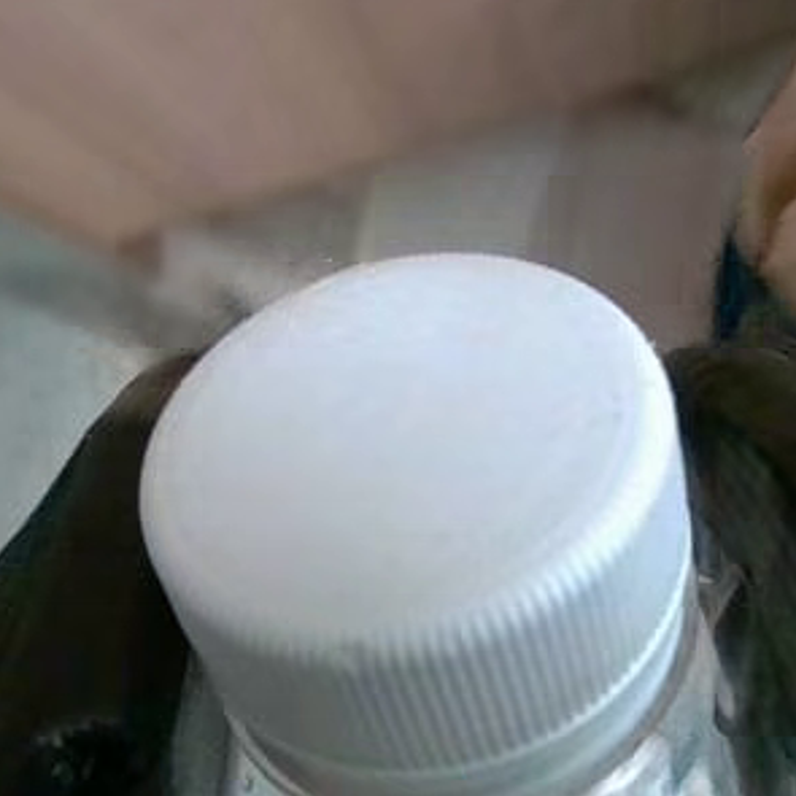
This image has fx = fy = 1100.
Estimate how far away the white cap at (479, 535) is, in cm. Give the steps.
Real size ≈ 3.1 cm
Endpoints: (162, 581), (683, 507)
Size in pixels = √((683 − 162)² + (581 − 507)²) = 526 px
Distance = focal length × real size ÷ size in pixels = 1100 × 3.1 ÷ 526 = 6.5 cm
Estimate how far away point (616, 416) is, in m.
0.065
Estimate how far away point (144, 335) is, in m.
0.812
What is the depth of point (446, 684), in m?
0.058
